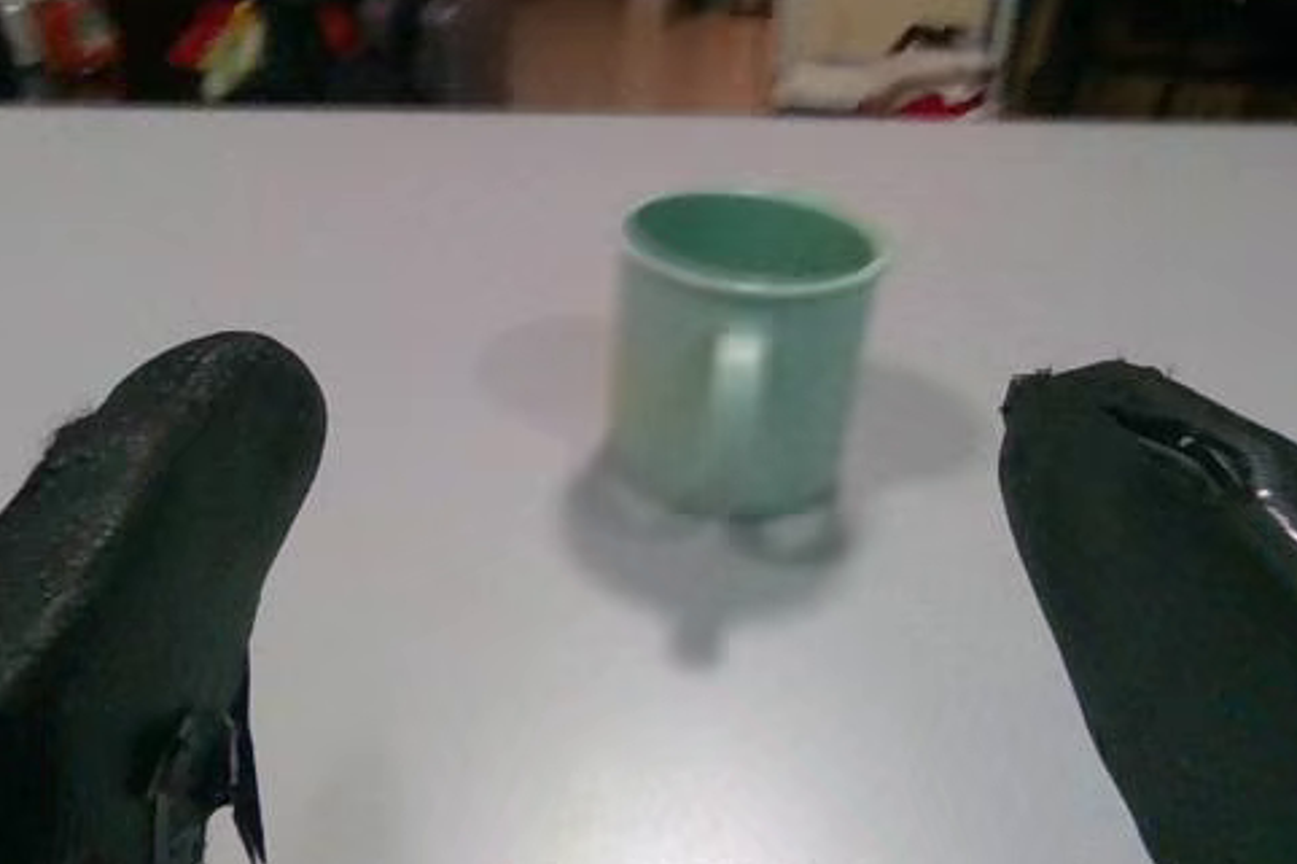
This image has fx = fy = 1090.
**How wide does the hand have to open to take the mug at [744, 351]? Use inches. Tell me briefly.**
Something like 2.9 in.

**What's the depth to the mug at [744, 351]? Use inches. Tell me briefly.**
About 11.9 in.

